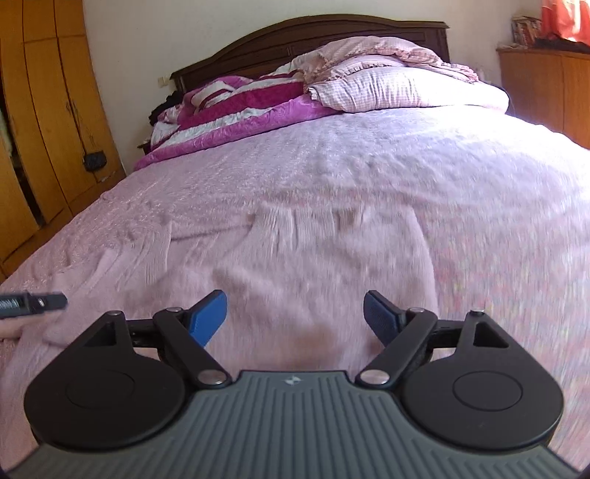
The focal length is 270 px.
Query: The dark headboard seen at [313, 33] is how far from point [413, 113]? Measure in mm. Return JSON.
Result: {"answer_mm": 1240}
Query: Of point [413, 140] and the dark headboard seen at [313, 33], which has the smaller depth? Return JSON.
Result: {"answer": "point [413, 140]"}
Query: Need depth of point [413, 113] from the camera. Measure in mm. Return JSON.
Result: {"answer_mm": 879}
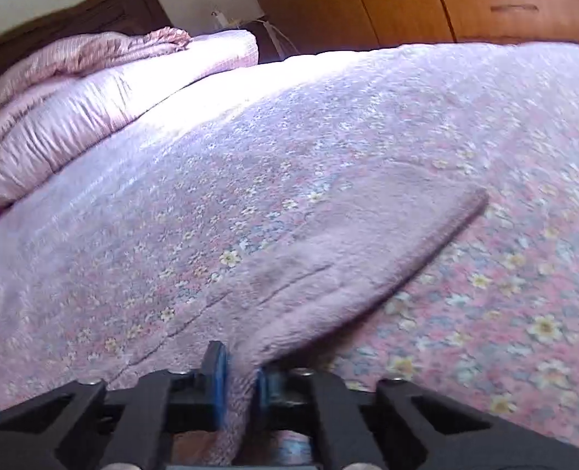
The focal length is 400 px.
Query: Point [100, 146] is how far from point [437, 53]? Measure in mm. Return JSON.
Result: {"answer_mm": 800}
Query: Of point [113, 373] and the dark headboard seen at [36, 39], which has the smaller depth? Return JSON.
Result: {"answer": "point [113, 373]"}
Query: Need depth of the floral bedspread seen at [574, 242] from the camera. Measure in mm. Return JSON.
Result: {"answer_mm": 134}
